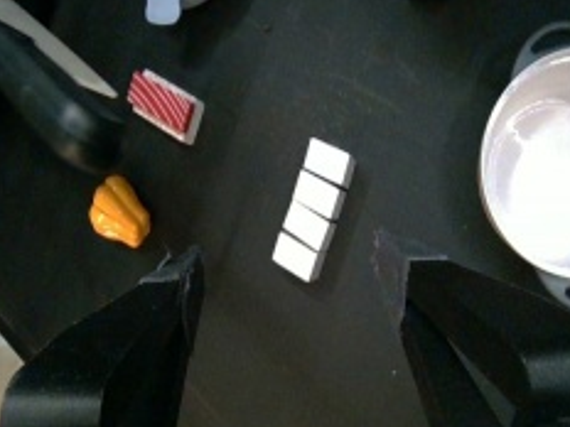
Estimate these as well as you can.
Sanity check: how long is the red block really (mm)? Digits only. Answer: 96
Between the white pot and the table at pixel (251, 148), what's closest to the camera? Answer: white pot
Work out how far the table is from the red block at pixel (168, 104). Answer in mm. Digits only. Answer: 108
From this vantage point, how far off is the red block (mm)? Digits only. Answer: 456
